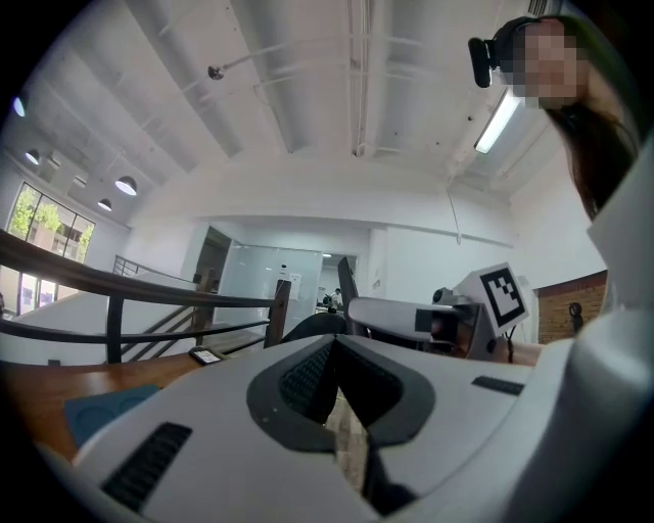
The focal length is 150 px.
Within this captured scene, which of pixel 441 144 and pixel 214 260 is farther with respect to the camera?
pixel 214 260

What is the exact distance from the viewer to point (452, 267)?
5.899 feet

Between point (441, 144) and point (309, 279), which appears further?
point (309, 279)

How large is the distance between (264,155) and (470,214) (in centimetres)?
383.2

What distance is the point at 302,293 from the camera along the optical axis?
12.051ft

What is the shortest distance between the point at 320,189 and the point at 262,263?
265.5 cm

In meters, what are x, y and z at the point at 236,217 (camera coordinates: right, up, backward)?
(-1.543, 0.738, -2.268)

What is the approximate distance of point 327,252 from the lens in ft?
12.756

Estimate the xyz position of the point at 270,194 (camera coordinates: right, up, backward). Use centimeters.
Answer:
(-94.6, 106.4, -223.8)

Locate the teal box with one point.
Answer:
(102, 407)

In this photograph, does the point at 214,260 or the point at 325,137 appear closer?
the point at 325,137

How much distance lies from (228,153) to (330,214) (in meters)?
2.716

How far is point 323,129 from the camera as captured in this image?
6.736ft

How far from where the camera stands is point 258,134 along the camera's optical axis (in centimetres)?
220.6

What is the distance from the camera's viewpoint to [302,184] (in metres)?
2.235

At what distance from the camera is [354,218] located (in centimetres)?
200.6

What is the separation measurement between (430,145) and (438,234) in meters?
1.465

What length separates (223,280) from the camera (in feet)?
11.688
